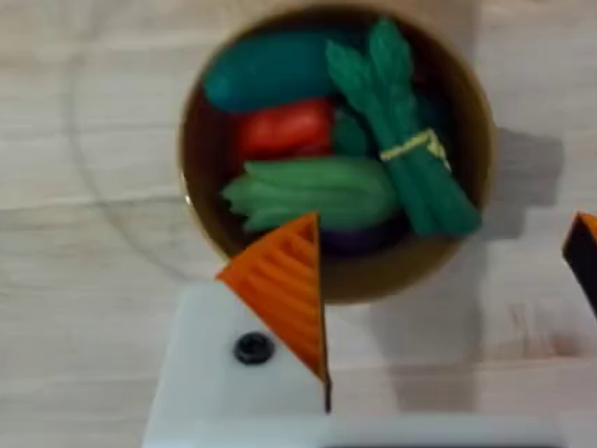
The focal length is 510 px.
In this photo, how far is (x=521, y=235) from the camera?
325 millimetres

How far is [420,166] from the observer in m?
0.239

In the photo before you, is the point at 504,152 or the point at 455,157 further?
the point at 504,152

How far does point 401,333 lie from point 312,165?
152 mm

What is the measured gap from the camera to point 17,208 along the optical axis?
36.9cm

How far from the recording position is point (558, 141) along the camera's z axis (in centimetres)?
31.3

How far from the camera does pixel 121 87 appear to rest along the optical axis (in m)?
0.339

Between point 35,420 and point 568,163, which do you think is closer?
point 568,163

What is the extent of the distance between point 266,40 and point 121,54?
13.8 centimetres

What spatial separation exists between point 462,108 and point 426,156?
1.39 inches

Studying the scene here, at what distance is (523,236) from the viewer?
32.5 centimetres

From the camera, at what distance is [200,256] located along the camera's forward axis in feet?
1.179

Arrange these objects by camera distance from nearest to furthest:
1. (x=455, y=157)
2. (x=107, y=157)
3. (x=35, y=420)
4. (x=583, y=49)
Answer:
(x=455, y=157) → (x=583, y=49) → (x=107, y=157) → (x=35, y=420)

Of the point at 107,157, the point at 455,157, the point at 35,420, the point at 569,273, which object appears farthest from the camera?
the point at 35,420

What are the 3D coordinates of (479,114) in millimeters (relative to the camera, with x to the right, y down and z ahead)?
(83, -50, 231)

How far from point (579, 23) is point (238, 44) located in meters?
0.207

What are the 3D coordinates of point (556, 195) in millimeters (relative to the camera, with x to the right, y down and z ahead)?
(164, -18, 318)

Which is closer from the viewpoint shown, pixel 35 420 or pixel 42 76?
pixel 42 76

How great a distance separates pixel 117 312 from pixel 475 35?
12.00 inches

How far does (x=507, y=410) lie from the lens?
0.347m

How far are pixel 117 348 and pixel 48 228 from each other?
0.100 m

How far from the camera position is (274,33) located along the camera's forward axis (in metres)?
0.243

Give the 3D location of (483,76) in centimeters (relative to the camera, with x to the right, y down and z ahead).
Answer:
(11.4, -9.0, 31.1)
